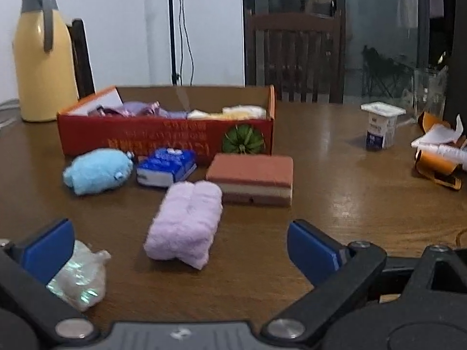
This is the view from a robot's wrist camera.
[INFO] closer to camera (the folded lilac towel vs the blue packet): folded lilac towel
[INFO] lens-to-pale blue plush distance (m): 0.428
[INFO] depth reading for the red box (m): 0.501
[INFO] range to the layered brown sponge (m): 0.389
